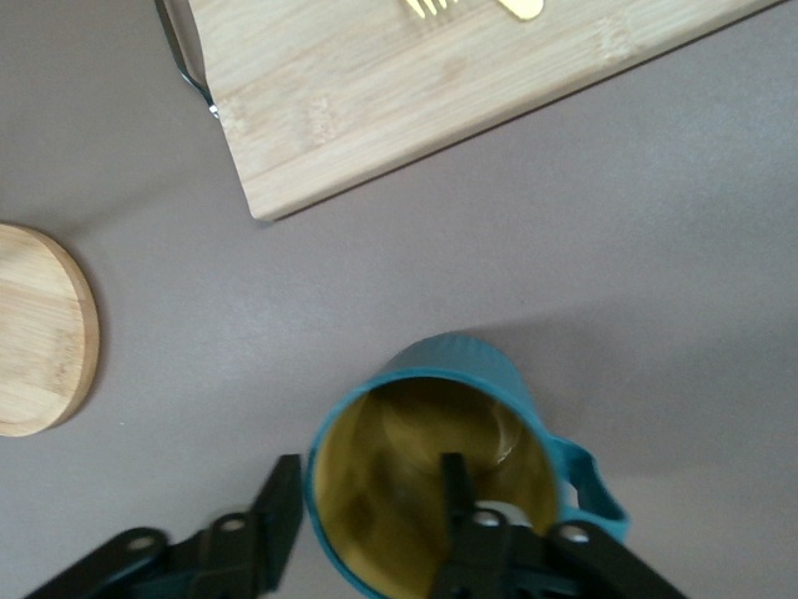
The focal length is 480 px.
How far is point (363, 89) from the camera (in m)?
0.235
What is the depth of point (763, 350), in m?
0.206
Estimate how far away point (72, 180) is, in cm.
30.9
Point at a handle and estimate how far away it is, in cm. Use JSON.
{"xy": [614, 514], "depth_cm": 15.9}
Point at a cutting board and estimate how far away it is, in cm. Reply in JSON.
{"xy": [48, 315], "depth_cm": 31.0}
